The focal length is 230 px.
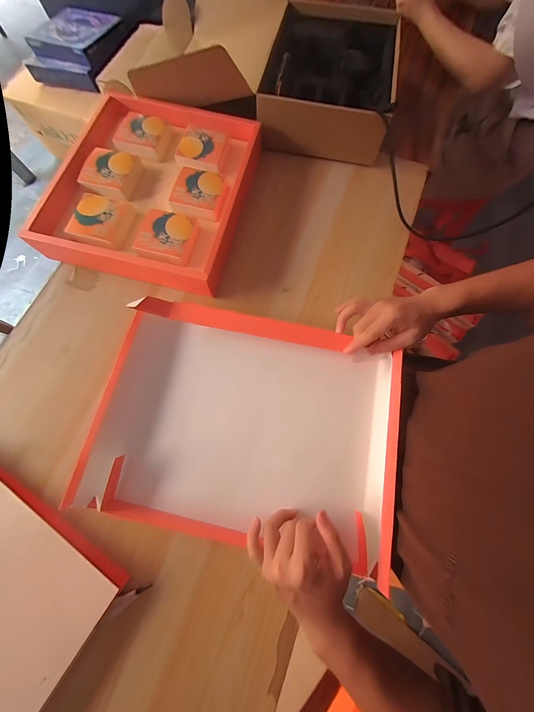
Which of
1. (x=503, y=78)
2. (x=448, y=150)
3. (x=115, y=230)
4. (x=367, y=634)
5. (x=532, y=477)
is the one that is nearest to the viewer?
(x=532, y=477)

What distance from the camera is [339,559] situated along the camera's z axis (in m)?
0.268

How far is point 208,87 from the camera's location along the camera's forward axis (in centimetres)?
42.3

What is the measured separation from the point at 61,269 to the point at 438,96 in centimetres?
102.9

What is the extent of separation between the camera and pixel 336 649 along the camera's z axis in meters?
0.258

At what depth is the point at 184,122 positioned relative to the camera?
468 millimetres

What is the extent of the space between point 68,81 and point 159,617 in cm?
222.8

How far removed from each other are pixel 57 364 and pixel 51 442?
12.9 cm

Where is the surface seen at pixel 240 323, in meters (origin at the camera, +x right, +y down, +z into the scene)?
(-0.043, -0.053, 0.375)

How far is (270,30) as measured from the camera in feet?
1.890

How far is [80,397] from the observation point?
1.269 ft

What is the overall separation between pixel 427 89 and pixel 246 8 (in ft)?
1.631

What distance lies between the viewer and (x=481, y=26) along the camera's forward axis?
72.1 cm

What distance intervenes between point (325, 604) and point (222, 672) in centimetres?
28.8

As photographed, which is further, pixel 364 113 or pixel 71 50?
pixel 71 50

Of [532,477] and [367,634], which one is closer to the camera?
[532,477]

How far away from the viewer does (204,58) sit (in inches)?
14.96

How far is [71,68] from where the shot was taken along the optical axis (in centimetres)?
114.9

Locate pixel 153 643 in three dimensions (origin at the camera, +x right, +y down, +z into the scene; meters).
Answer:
(-0.188, 0.478, 0.383)

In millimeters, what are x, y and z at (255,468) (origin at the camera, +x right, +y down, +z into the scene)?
(-22, 213, 435)

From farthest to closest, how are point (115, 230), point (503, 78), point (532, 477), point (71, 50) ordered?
point (71, 50) > point (503, 78) > point (115, 230) > point (532, 477)

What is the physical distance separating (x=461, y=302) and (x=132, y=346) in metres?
0.524

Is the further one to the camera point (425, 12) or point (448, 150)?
point (448, 150)
